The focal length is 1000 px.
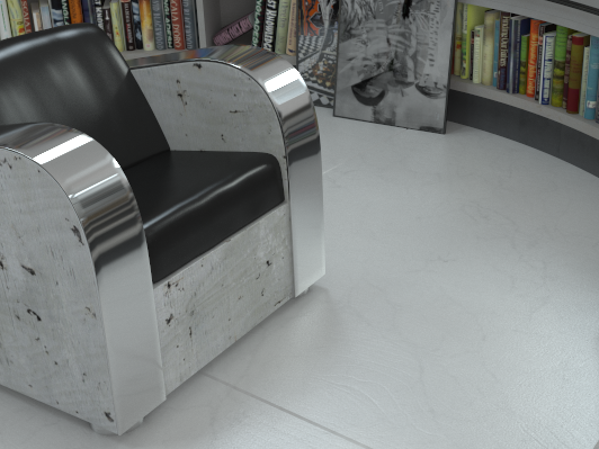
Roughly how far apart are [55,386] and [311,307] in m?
0.73

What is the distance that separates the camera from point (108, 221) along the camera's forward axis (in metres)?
2.02

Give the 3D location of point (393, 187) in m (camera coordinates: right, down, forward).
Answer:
(0.32, -0.13, 3.37)

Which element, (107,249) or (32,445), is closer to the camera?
(107,249)

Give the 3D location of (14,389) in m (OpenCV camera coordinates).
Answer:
(-0.65, 0.38, 2.35)

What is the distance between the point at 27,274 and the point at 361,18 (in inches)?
82.4

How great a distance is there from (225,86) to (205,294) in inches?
21.3

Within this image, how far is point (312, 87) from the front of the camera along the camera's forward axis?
4113 mm

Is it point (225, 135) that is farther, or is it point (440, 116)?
point (440, 116)

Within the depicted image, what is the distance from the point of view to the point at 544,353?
2.44 meters

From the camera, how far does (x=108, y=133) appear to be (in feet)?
8.51

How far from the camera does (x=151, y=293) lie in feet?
7.09

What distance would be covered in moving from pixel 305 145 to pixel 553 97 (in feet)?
4.39

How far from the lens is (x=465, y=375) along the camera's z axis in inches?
93.5

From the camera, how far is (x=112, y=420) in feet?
7.13

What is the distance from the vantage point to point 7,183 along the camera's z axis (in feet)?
6.74

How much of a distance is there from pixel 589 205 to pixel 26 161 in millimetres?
1898

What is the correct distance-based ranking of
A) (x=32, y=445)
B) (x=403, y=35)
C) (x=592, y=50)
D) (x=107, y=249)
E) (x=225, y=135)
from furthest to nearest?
(x=403, y=35) > (x=592, y=50) > (x=225, y=135) > (x=32, y=445) > (x=107, y=249)

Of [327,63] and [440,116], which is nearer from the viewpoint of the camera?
[440,116]

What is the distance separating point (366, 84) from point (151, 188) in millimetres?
1686

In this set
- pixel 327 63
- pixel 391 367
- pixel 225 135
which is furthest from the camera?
pixel 327 63

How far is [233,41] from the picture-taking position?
4421 mm

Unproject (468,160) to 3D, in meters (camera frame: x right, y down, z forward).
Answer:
(0.61, -0.23, 3.56)
